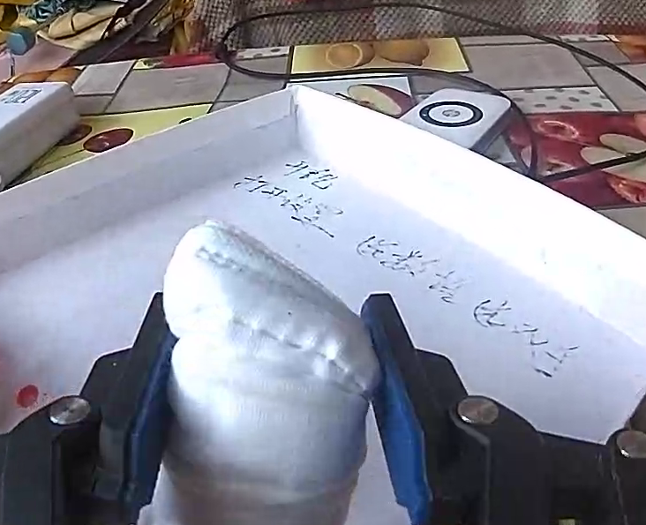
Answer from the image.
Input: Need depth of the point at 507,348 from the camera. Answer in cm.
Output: Roughly 19.9 cm.
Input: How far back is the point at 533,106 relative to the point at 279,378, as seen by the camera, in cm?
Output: Roughly 27.9 cm.
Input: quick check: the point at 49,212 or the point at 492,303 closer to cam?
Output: The point at 492,303.
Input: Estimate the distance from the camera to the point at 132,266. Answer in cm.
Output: Roughly 24.9 cm.
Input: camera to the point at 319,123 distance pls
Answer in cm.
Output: Roughly 31.0 cm.
